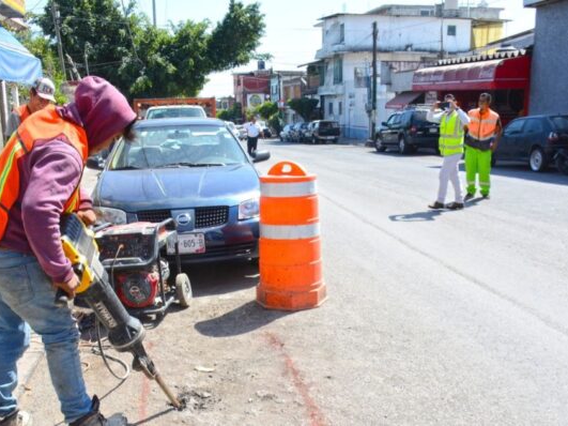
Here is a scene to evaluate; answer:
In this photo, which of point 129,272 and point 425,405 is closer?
point 425,405

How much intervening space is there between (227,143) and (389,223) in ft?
9.31

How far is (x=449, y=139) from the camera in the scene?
32.0ft

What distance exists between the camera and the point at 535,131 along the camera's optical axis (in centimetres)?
1661

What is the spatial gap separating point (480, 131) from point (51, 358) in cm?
896

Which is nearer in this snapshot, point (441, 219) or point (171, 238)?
point (171, 238)

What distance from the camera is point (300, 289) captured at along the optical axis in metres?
5.18

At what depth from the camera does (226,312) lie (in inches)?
207

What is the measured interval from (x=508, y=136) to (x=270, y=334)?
48.5 feet

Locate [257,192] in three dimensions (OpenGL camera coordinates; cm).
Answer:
(-27, 21, -624)

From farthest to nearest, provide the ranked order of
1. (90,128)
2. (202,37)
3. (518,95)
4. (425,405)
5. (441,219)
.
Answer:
(202,37) > (518,95) > (441,219) > (425,405) > (90,128)

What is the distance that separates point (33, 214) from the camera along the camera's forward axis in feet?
8.20

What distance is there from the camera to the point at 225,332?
477cm

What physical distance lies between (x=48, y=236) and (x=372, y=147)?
32.3m

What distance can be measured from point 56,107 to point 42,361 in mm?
2131

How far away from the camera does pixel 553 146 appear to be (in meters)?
15.6

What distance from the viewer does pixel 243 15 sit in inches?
1234

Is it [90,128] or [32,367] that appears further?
[32,367]

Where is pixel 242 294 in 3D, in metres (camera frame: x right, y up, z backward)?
(-0.38, -0.75, -5.74)

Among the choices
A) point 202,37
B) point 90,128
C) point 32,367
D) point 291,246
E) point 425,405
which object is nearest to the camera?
point 90,128

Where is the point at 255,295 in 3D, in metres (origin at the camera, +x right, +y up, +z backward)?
(-0.26, -0.75, -5.69)

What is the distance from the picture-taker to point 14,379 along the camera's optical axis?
318cm

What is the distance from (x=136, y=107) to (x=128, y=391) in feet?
63.9
